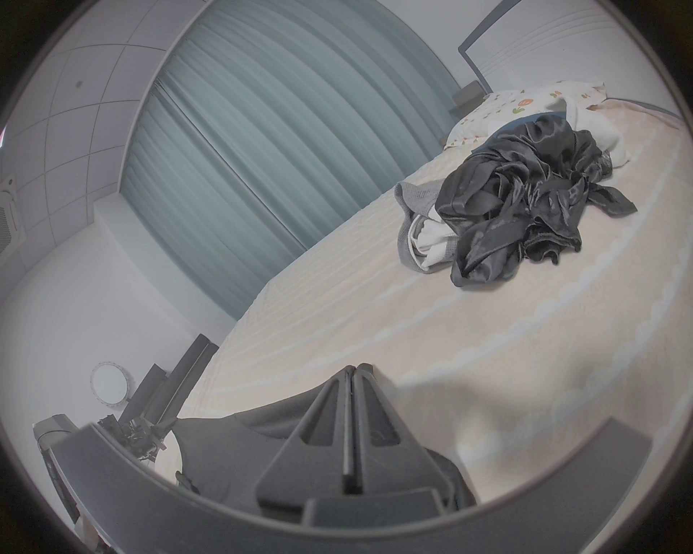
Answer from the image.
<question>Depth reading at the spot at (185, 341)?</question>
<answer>~1.73 meters</answer>
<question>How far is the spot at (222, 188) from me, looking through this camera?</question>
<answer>~1.37 meters</answer>
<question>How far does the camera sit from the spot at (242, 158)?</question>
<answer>~1.24 meters</answer>
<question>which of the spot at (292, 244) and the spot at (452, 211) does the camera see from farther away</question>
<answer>the spot at (292, 244)</answer>
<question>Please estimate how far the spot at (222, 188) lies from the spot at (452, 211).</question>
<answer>~1.83 meters</answer>
